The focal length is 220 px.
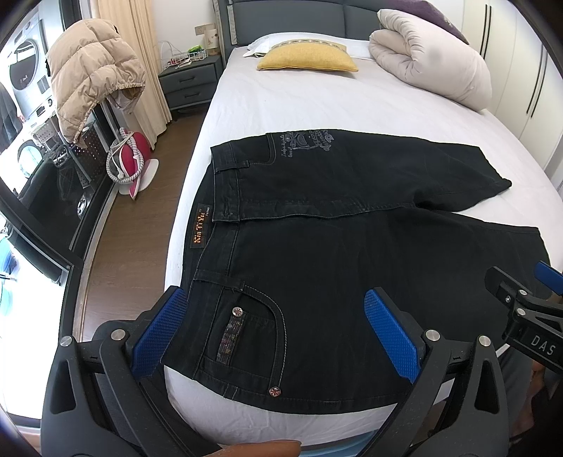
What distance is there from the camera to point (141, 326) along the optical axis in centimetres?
6.9

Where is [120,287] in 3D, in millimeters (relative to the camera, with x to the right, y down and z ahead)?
(-860, 300, 916)

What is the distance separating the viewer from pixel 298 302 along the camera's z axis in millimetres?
225

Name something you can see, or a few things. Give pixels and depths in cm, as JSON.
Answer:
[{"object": "stitched pocket", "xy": [253, 337], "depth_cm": 20.4}, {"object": "white bed sheet", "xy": [282, 105], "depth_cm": 53.1}, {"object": "black denim pants", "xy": [334, 246], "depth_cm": 26.2}]

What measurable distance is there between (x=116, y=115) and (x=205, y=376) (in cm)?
164.1

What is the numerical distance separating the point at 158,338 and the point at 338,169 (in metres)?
0.334

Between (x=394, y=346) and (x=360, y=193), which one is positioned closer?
(x=394, y=346)

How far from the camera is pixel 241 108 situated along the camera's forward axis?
20.74 inches

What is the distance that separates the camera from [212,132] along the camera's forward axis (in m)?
0.456

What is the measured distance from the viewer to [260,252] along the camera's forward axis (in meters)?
0.256

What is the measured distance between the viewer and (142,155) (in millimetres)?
1185

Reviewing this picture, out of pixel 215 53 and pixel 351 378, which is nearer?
pixel 351 378

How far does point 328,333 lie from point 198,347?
136 millimetres

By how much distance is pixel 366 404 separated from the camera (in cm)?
15.9

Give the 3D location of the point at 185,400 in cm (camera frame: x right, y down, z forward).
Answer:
(-10.2, 18.4, 16.8)

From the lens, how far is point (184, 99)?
161.8 centimetres

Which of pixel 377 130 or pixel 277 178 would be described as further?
pixel 377 130

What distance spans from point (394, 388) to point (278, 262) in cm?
20.2
